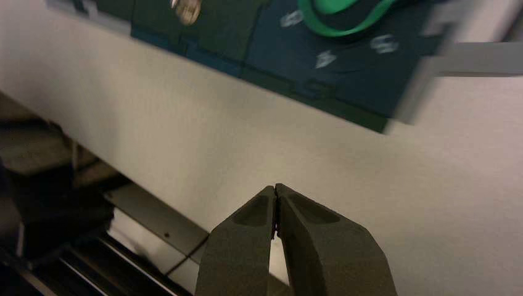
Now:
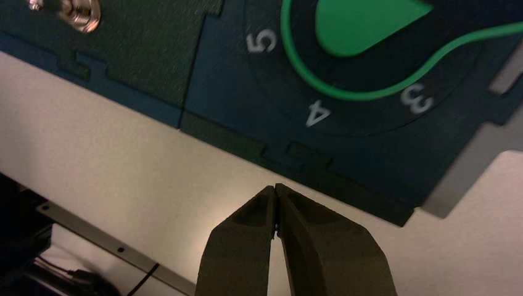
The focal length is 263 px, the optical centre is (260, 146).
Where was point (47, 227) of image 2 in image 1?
[110, 209]
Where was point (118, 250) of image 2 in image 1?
[164, 235]
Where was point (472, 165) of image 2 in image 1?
[420, 83]
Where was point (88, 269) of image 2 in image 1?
[137, 252]
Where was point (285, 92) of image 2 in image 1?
[304, 47]
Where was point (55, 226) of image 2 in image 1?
[116, 210]
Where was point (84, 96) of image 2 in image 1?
[162, 88]
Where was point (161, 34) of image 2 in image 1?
[233, 20]
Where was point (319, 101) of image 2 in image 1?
[327, 51]
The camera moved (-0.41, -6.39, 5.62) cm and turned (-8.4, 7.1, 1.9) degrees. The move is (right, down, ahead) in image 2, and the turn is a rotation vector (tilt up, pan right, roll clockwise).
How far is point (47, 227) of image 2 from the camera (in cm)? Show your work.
In image 1: (110, 209)
Lens distortion: small
Without the rotation = (110, 209) rotated by (8.4, -7.1, -1.9) degrees = (70, 179)
Shift in y = 179 - 227 = -48 px
Pixels from centre = 179 - 146 = 33 px
Depth = (focal length × move down - pixels from centre × move ahead) / shift = (263 × (-6.39) - 33 × 5.62) / (-48) = (-1680.57 - 185.46) / (-48) = -1866.03 / (-48) = 38.9 cm
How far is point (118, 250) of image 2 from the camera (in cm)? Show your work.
In image 1: (164, 235)
Lens distortion: small
Without the rotation = (164, 235) rotated by (8.4, -7.1, -1.9) degrees = (132, 201)
Shift in y = 201 - 250 = -49 px
Pixels from centre = 201 - 146 = 55 px
Depth = (focal length × move down - pixels from centre × move ahead) / shift = (263 × (-6.39) - 55 × 5.62) / (-49) = (-1680.57 - 309.1) / (-49) = -1989.67 / (-49) = 40.6 cm
